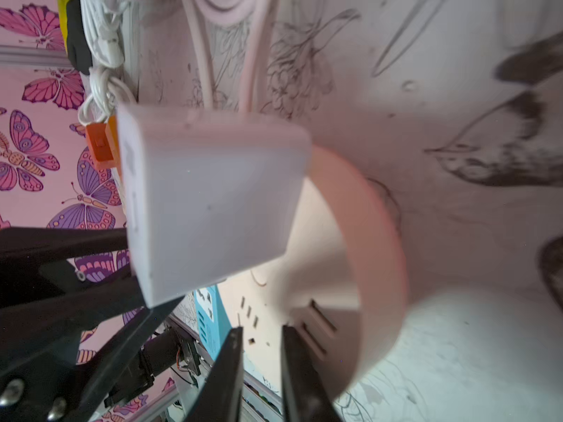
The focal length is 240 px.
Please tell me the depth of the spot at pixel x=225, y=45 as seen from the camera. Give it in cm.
It's roughly 15.0 cm from the lens.
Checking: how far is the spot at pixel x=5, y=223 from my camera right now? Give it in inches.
That's 21.5 in.
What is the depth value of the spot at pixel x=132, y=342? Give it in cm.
I'd say 9.8 cm.
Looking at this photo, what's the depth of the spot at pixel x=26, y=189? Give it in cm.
Depth: 58.0 cm.
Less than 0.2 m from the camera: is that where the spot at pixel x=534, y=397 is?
yes
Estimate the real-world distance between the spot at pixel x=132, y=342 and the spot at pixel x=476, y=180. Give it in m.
roughly 0.142 m
